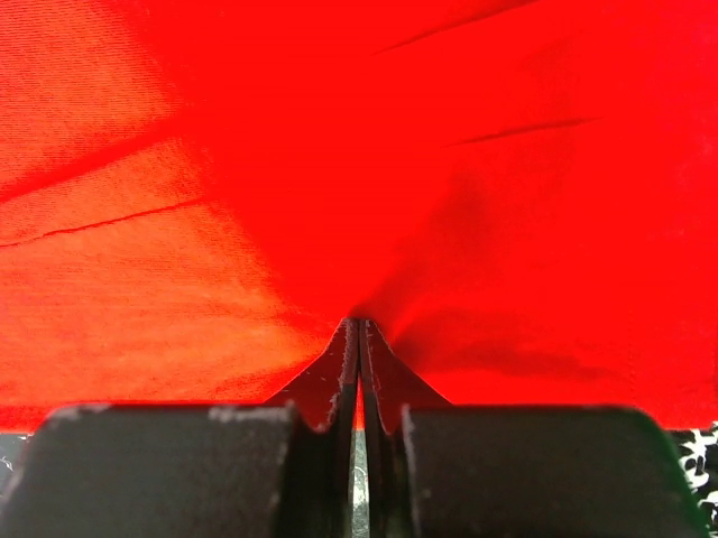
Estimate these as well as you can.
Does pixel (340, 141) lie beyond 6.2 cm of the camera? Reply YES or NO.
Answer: YES
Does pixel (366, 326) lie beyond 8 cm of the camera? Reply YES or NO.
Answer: YES
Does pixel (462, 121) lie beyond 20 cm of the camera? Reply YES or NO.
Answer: NO
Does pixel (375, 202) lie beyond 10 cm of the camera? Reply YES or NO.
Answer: YES
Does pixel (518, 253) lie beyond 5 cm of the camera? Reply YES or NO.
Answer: YES
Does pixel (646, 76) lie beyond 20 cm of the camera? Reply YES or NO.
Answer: NO
